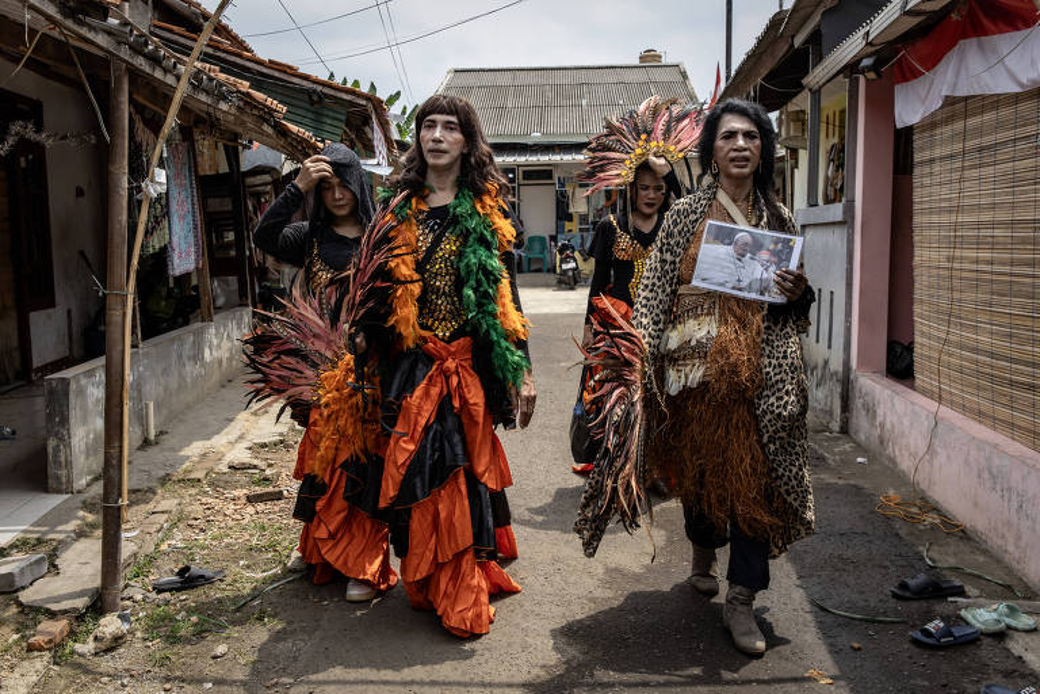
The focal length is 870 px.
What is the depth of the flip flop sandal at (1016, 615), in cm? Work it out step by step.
Edge pixels: (998, 603), (1036, 630)
Real span ≈ 18.6 cm
Span in pixels = √((1036 − 998)² + (630 − 603)²) = 47 px
Distance from the camera = focal length × real span / span in pixels = 870 × 18.6 / 47 = 344.3 cm
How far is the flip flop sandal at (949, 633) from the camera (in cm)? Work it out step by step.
Edge pixels: (909, 633), (980, 633)
Real span ≈ 27.6 cm
Span in pixels = 980 − 909 = 71 px
Distance from the camera = focal length × real span / span in pixels = 870 × 27.6 / 71 = 338.2 cm
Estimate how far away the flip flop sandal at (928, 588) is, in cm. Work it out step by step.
Edge pixels: (890, 592), (964, 587)
Real span ≈ 33.1 cm
Span in pixels = √((964 − 890)² + (592 − 587)²) = 74 px
Distance from the camera = focal length × real span / span in pixels = 870 × 33.1 / 74 = 389.1 cm
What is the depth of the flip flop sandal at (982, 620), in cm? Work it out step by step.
Edge pixels: (965, 607), (1002, 633)
Real span ≈ 18.0 cm
Span in pixels = √((1002 − 965)² + (633 − 607)²) = 45 px
Distance from the camera = focal length × real span / span in pixels = 870 × 18.0 / 45 = 348.0 cm
